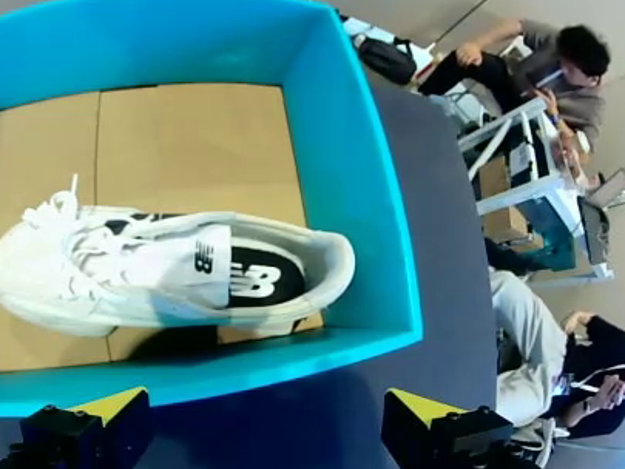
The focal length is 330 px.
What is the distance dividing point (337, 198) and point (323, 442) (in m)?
0.252

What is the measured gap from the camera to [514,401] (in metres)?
0.857

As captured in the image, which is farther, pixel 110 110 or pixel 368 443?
pixel 368 443

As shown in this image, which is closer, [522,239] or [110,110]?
[110,110]

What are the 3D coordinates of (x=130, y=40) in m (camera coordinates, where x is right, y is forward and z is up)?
(-0.157, 0.228, 0.188)

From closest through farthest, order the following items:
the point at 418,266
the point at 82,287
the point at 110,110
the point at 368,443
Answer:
the point at 82,287 < the point at 110,110 < the point at 368,443 < the point at 418,266

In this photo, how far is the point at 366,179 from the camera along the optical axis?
0.249 meters

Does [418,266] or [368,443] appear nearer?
[368,443]

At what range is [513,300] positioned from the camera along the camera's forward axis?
984 mm

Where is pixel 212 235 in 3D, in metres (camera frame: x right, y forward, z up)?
(-0.062, 0.196, 0.000)

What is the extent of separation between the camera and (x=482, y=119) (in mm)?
2009

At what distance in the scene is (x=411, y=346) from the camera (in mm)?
371

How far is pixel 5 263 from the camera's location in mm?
160

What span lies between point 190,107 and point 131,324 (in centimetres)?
23.9

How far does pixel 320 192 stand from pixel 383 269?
11.1 centimetres

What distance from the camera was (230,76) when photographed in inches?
13.03

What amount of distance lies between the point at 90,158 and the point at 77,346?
0.182 m

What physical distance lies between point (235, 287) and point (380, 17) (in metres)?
1.949

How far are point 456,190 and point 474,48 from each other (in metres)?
1.270

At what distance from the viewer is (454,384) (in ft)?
1.290

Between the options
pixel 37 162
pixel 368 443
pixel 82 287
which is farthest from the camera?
pixel 368 443

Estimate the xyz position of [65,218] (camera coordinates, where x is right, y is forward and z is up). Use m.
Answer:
(-0.159, 0.168, 0.016)

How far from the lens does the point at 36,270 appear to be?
16.5 centimetres
